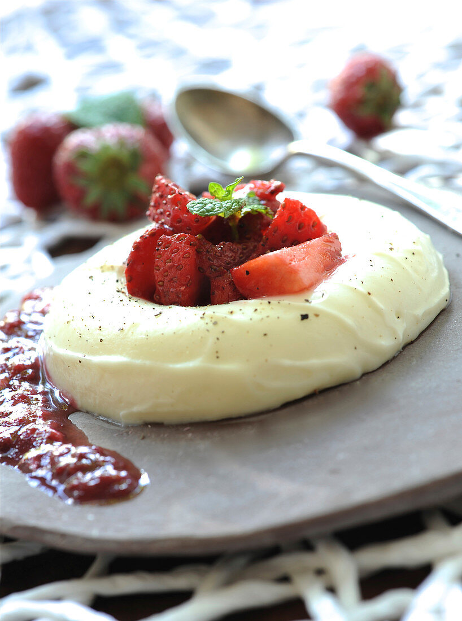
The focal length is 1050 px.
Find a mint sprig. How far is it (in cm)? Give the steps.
Pixel: (227, 203)
Edge pixels: (189, 201), (270, 210)
Apparent size = √((270 − 189)² + (210 − 201)²) = 81 px
Real size ≈ 2.0 cm
Distance from the camera = focal length × real size ÷ apparent size = 1050 × 2.0 ÷ 81 = 25.9 cm
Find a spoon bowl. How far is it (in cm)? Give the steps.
Pixel: (231, 130)
Edge pixels: (174, 104), (287, 155)
Apparent size = √((287 − 174)² + (155 − 104)²) = 124 px
Real size ≈ 4.6 cm
Distance from the camera = focal length × real size ÷ apparent size = 1050 × 4.6 ÷ 124 = 39.0 cm
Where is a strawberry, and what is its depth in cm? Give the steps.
Pixel: (108, 170)
Edge pixels: (57, 185), (165, 154)
Apparent size = √((165 − 57)² + (185 − 154)²) = 112 px
Real size ≈ 4.0 cm
Distance from the camera = focal length × real size ÷ apparent size = 1050 × 4.0 ÷ 112 = 37.5 cm
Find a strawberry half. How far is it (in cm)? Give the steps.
Pixel: (289, 269)
Edge pixels: (236, 285), (340, 252)
Apparent size = √((340 − 236)² + (285 − 252)²) = 109 px
Real size ≈ 2.5 cm
Distance from the camera = focal length × real size ÷ apparent size = 1050 × 2.5 ÷ 109 = 24.1 cm
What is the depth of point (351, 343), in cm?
23.4
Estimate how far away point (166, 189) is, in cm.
26.4
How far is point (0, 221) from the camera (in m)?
0.399
